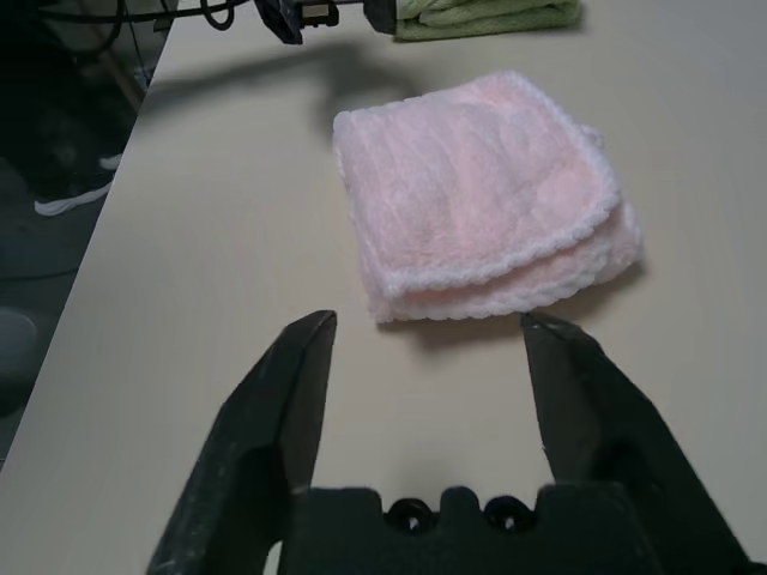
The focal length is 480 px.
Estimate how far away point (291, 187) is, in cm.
27.5
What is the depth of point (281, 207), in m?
0.262
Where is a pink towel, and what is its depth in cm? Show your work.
Pixel: (491, 210)
Edge pixels: (356, 231), (610, 166)
Size in pixels = sqrt((610 - 356)**2 + (231 - 166)**2) = 262 px
Real size ~ 11.8 cm
Depth = focal length * real size / size in pixels = 480 * 11.8 / 262 = 21.6 cm
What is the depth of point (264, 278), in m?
0.227
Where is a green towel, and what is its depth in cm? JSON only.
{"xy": [422, 18], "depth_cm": 39.7}
